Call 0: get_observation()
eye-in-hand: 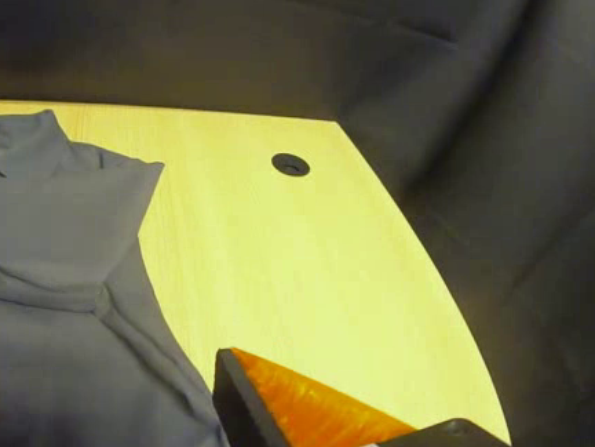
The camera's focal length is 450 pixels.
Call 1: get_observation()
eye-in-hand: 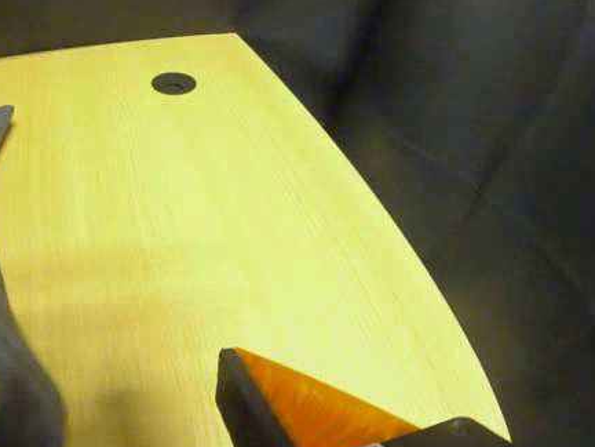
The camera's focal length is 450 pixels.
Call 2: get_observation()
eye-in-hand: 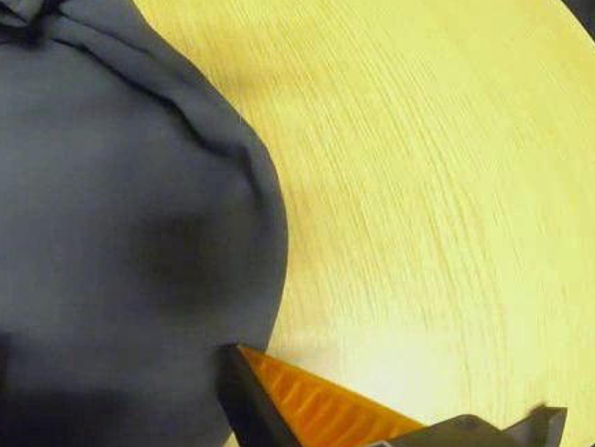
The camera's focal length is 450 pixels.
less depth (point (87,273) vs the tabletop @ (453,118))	point (87,273)
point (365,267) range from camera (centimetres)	19.6
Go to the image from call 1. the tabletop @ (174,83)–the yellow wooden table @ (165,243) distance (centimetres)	26.9
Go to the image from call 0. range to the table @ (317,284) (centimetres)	46.1
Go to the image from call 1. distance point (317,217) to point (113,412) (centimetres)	24.4
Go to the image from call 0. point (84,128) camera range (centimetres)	53.3
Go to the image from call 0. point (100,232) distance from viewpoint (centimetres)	39.7
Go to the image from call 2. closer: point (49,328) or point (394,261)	point (49,328)
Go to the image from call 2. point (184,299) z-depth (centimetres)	17.4
